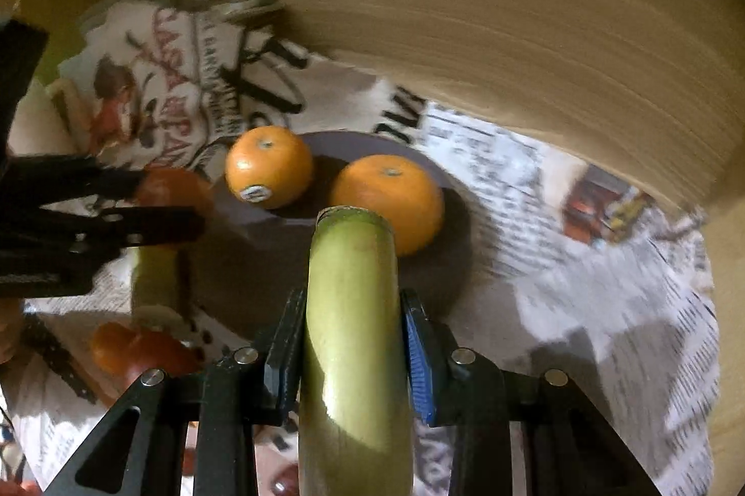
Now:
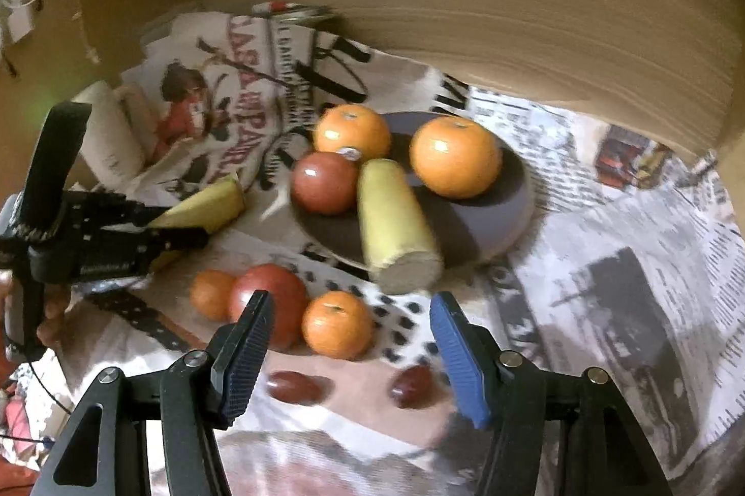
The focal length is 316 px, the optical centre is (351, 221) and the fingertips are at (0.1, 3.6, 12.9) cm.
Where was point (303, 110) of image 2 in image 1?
[230, 119]
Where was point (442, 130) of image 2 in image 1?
[370, 176]
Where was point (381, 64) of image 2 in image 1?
[320, 71]
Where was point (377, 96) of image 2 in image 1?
[315, 107]
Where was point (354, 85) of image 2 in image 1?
[288, 93]
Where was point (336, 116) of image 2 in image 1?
[249, 143]
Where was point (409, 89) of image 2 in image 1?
[352, 101]
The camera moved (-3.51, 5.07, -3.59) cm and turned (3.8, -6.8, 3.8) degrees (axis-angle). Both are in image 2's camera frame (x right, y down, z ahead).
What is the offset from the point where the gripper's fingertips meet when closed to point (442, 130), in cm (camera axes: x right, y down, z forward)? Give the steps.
Match in image 1: (370, 176)
Lens distortion: too large to triangulate
Depth: about 21.2 cm
Right of the camera: about 6.5 cm
Down from the camera: about -6.5 cm
From the fingertips = (right, down, depth) - fingertips = (6.5, -6.5, 21.2) - (0.1, 3.6, 12.9) = (6.4, -10.1, 8.3) cm
If I closed now, would that point be between the fingertips? no
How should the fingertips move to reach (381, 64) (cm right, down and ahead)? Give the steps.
Match in image 1: (320, 71)
Lens distortion: too large to triangulate
Depth: about 29.6 cm
Right of the camera: about 3.1 cm
Down from the camera: about -16.2 cm
From the fingertips = (right, down, depth) - fingertips = (3.1, -16.2, 29.6) - (0.1, 3.6, 12.9) = (3.0, -19.8, 16.7) cm
If I closed now, would that point be between the fingertips? no
